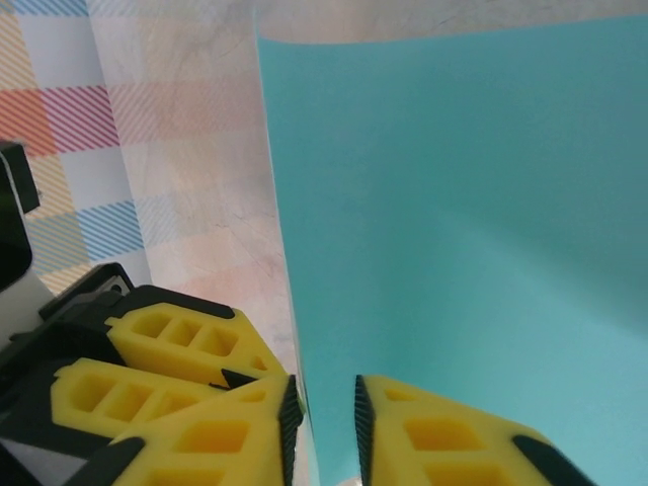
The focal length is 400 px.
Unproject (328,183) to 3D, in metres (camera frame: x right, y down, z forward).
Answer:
(0.004, -0.024, 0.157)

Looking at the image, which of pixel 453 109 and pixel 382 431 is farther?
pixel 453 109

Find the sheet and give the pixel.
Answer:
(456, 203)

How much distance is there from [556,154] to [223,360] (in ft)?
0.337

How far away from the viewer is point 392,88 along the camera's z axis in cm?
12.5

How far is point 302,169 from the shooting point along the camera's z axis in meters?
0.166

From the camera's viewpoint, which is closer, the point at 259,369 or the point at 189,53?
the point at 259,369

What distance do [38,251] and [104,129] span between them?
207 millimetres

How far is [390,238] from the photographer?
0.142 metres

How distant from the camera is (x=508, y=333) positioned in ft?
0.380

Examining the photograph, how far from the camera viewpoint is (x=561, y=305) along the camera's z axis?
0.331 feet

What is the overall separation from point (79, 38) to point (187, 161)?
1.243ft

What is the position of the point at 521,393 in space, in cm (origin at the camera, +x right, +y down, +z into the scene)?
(6.1, 4.5, 11.8)

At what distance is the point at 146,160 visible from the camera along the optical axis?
44.9cm

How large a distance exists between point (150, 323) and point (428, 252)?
0.094 meters

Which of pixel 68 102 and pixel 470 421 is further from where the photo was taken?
pixel 68 102

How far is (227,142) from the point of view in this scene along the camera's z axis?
0.248m

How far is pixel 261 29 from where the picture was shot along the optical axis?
181mm
